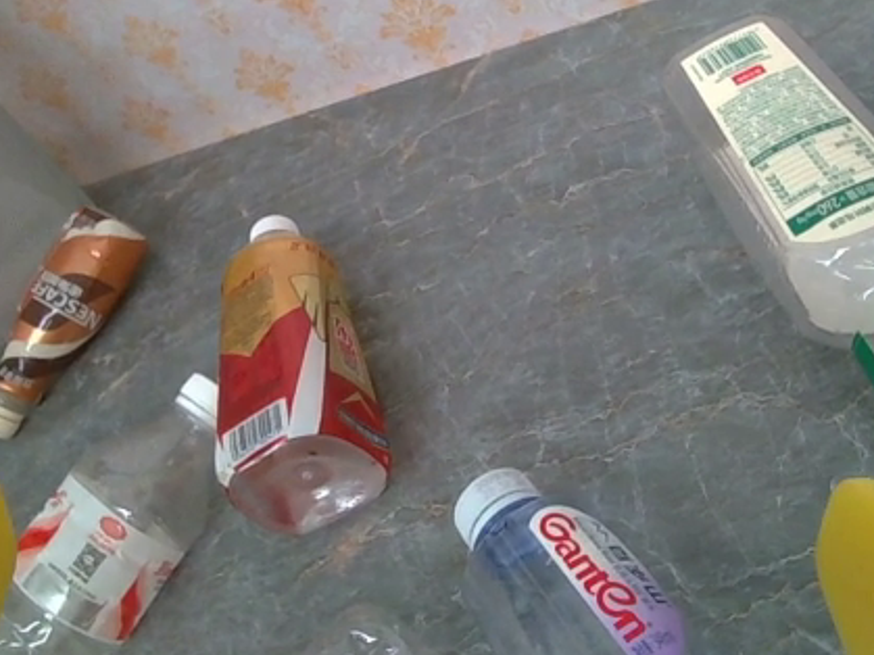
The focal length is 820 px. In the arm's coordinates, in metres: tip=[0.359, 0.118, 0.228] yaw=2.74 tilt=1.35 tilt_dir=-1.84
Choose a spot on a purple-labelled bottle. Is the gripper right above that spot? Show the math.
Purple-labelled bottle: at (593, 603)
Spot straight below the gripper: below the picture
Error right in the picture ≈ -0.031 m
Error up in the picture ≈ 0.056 m
Picture right, in the arm's axes = (cos(yaw), sin(yaw)) = (cos(2.74), sin(2.74)) = (-0.920, 0.391)
Picture up, in the arm's axes = (-sin(yaw), cos(yaw)) = (-0.391, -0.920)
Move = error right × picture right + error up × picture up = -0.031 × (-0.920, 0.391) + 0.056 × (-0.391, -0.920) = (0.007, -0.064) m
Goal = tip + move = (0.359, 0.118) + (0.007, -0.064) = (0.366, 0.054) m
Distance to move = √(0.007² + (-0.064)²) = 0.064 m
Lined up (within 0.02 m)? 0.064 ≥ 0.02, so no
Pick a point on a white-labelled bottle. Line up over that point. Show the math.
White-labelled bottle: at (791, 144)
Spot straight below the gripper: below the picture
Error right in the picture ≈ 0.074 m
Error up in the picture ≈ 0.188 m
Picture right, in the arm's axes = (cos(yaw), sin(yaw)) = (cos(2.74), sin(2.74)) = (-0.920, 0.391)
Picture up, in the arm's axes = (-sin(yaw), cos(yaw)) = (-0.391, -0.920)
Move = error right × picture right + error up × picture up = 0.074 × (-0.920, 0.391) + 0.188 × (-0.391, -0.920) = (-0.142, -0.144) m
Goal = tip + move = (0.359, 0.118) + (-0.142, -0.144) = (0.217, -0.026) m
Distance to move = √((-0.142)² + (-0.144)²) = 0.202 m
Lined up already (within 0.02 m)? 0.202 ≥ 0.02, so no
